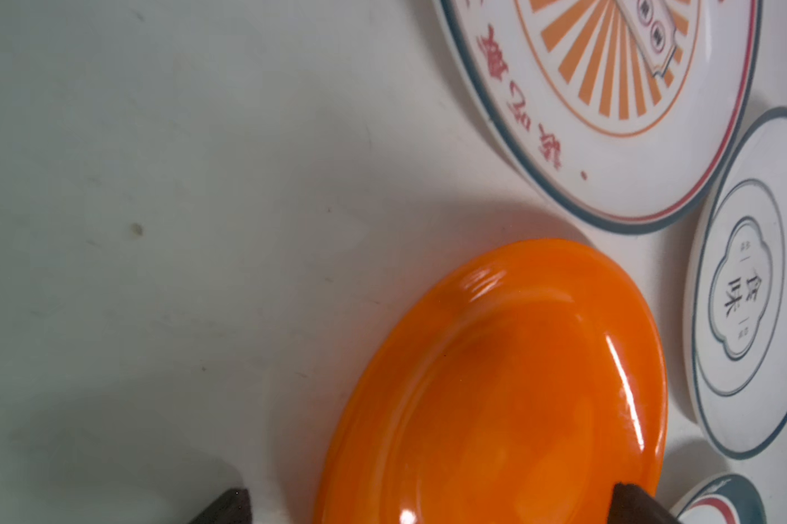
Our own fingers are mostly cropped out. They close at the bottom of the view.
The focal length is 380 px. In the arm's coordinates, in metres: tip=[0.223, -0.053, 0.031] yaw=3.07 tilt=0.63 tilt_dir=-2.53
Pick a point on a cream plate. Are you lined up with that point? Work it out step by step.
Cream plate: at (759, 273)
Spot straight below the gripper: (396, 471)
Gap right in the image ~ 0.247 m
Gap up in the image ~ 0.050 m
Image right, in the arm's axes = (cos(yaw), sin(yaw)) = (cos(3.07), sin(3.07)) = (-0.997, 0.072)
Image up, in the arm's axes = (-sin(yaw), cos(yaw)) = (-0.072, -0.997)
Move = gap right * image right + gap up * image up = 0.247 * (-0.997, 0.072) + 0.050 * (-0.072, -0.997) = (-0.250, -0.032) m
New position = tip + move = (0.223, -0.053) + (-0.250, -0.032) = (-0.027, -0.085) m
Length of the move = sqrt((-0.250)**2 + (-0.032)**2) = 0.252 m
Lined up (within 0.02 m)? 0.252 >= 0.02, so no
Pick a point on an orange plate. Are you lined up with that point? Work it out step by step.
Orange plate: at (505, 411)
Spot straight below the gripper: (396, 471)
Gap right in the image ~ 0.044 m
Gap up in the image ~ 0.008 m
Image right, in the arm's axes = (cos(yaw), sin(yaw)) = (cos(3.07), sin(3.07)) = (-0.997, 0.072)
Image up, in the arm's axes = (-sin(yaw), cos(yaw)) = (-0.072, -0.997)
Move = gap right * image right + gap up * image up = 0.044 * (-0.997, 0.072) + 0.008 * (-0.072, -0.997) = (-0.044, -0.005) m
New position = tip + move = (0.223, -0.053) + (-0.044, -0.005) = (0.179, -0.058) m
Length of the move = sqrt((-0.044)**2 + (-0.005)**2) = 0.044 m
Lined up (within 0.02 m)? 0.044 >= 0.02, so no
